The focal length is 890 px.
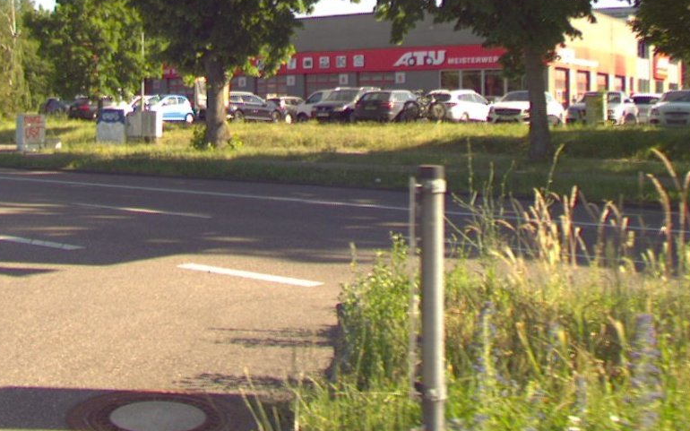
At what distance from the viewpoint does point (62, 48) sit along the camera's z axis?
37.3m

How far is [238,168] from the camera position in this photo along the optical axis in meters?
22.9

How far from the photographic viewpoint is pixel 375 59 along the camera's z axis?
62709mm

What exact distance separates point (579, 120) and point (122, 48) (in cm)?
1929

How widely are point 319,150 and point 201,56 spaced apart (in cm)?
550

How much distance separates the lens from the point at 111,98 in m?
38.2

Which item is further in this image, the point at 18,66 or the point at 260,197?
the point at 18,66

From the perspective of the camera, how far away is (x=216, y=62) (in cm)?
2701

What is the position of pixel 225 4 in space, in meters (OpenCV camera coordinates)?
(-3.55, -6.11, 26.23)

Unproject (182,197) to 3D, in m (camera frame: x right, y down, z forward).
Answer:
(-3.14, -0.30, 17.22)

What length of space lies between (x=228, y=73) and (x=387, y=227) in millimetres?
16645

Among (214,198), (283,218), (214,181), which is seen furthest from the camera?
(214,181)

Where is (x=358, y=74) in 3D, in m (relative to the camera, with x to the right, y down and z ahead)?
(0.94, -9.59, 63.43)

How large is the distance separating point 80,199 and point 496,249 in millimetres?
8405

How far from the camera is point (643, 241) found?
1217 cm

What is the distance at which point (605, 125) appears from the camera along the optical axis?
3139 cm

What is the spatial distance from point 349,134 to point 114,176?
37.5ft

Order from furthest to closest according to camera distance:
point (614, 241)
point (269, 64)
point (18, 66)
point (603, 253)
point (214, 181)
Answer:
point (18, 66) → point (269, 64) → point (214, 181) → point (614, 241) → point (603, 253)

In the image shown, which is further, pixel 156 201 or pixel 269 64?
pixel 269 64

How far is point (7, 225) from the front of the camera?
1165cm

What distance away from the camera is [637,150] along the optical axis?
27.0m

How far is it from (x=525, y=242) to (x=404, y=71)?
51246mm

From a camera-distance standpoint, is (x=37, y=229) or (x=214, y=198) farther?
(x=214, y=198)
